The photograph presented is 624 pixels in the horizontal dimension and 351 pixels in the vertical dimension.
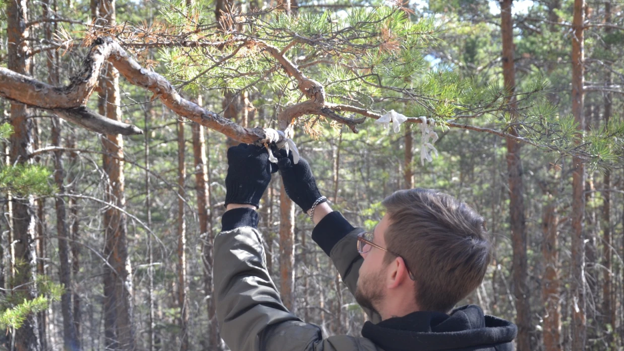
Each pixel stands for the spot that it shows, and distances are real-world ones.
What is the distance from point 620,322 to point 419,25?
12.9 m

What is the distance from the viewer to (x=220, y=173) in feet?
38.8

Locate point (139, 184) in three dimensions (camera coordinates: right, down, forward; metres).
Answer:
(-4.02, 0.21, 11.38)

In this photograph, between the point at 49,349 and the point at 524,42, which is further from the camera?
the point at 524,42

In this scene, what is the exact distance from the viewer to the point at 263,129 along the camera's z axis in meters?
2.38

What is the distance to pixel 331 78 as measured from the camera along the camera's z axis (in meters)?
3.22

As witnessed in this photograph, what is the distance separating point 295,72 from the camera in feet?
9.13

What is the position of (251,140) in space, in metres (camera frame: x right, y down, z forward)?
(-0.28, -0.16, 2.25)

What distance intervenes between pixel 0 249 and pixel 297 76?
595 cm

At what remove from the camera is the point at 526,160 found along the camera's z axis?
45.9ft

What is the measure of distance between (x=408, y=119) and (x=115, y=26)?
1.63 metres

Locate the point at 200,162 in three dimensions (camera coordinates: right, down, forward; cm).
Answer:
(-188, -22, 824)

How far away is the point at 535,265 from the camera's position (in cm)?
1357

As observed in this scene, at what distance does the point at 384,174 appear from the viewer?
33.9 feet

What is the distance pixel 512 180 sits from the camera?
8.99m

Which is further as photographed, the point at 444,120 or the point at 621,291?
the point at 621,291

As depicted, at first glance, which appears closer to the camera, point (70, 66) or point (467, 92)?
point (467, 92)

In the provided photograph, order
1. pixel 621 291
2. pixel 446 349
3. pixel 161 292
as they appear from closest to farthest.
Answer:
pixel 446 349 → pixel 621 291 → pixel 161 292

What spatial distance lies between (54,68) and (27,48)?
1.15 metres

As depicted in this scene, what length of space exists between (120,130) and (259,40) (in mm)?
1158

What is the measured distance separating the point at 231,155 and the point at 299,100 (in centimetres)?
144

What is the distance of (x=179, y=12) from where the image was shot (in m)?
2.82

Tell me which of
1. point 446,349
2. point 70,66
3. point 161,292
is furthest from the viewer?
point 161,292
